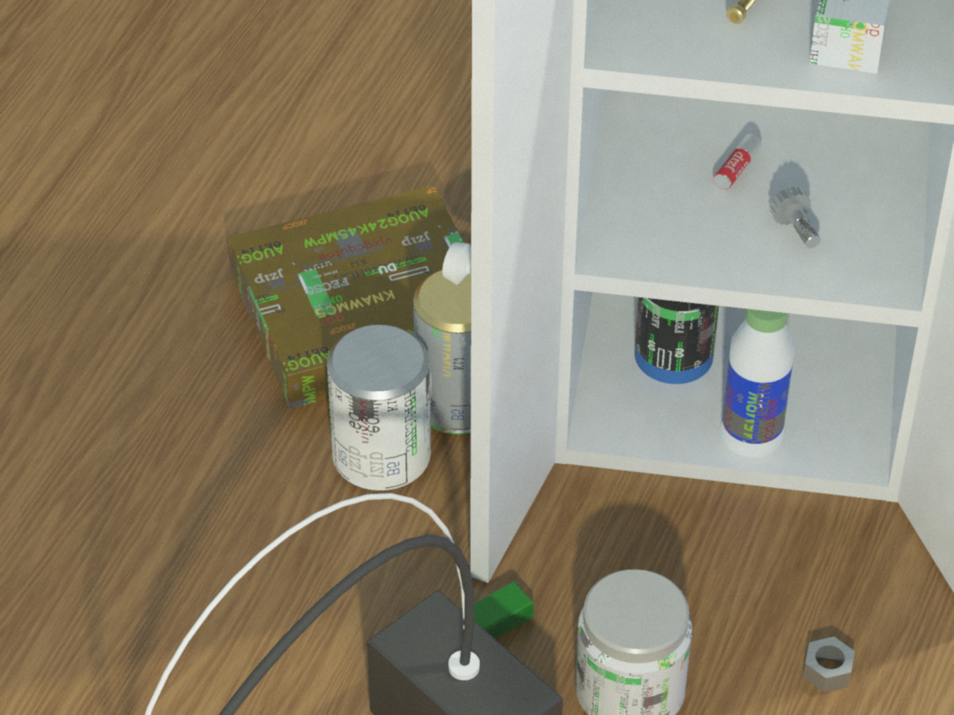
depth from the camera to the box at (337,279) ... 7 feet
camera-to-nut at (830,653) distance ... 6 feet
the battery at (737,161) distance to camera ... 6 feet
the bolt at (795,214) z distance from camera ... 6 feet
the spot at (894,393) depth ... 6 feet
